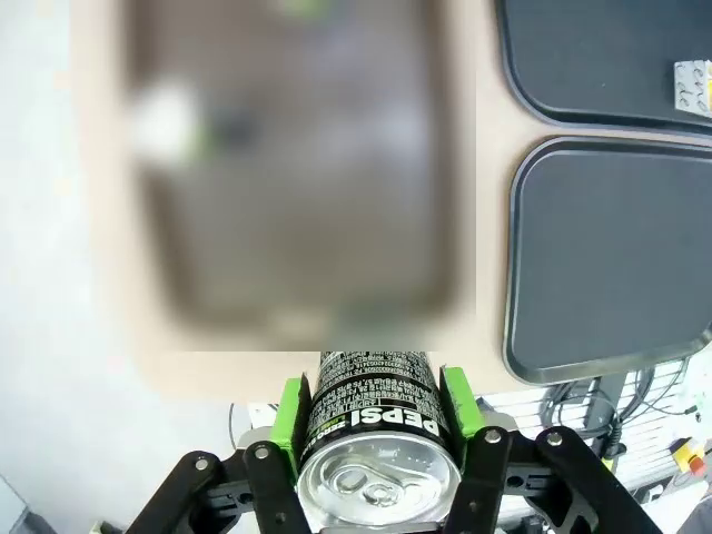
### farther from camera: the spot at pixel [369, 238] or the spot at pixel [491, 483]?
spot at pixel [369, 238]

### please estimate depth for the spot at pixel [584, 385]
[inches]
23.6

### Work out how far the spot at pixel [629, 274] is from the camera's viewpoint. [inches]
14.7

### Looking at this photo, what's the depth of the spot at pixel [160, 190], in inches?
13.4

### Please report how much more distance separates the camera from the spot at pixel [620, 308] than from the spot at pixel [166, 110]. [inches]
3.1

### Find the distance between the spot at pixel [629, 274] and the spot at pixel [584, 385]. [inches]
11.9

